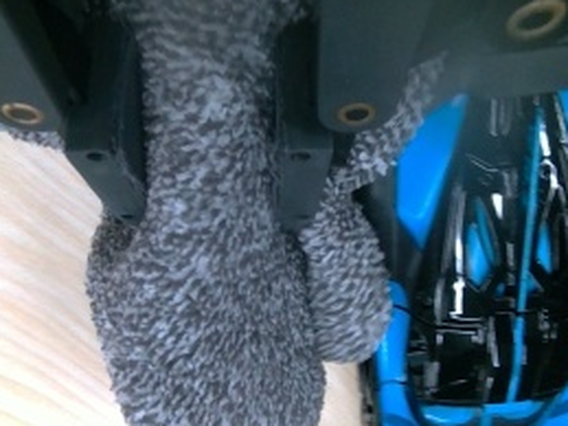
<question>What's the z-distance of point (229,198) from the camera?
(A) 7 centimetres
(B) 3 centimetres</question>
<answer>A</answer>
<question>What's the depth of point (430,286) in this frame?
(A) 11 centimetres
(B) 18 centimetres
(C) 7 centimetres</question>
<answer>A</answer>
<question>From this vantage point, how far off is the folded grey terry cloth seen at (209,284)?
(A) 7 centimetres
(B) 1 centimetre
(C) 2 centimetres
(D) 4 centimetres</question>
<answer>A</answer>
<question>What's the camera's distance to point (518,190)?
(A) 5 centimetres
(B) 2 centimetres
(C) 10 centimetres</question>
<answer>C</answer>
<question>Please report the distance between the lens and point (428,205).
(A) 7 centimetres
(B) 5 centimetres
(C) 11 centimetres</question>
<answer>C</answer>
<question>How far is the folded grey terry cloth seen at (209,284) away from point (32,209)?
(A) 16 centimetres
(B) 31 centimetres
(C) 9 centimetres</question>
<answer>C</answer>
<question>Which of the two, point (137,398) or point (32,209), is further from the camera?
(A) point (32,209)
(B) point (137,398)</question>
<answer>A</answer>
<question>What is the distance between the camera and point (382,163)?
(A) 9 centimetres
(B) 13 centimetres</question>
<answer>A</answer>
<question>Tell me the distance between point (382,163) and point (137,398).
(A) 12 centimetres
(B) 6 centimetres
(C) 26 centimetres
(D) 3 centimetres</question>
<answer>B</answer>
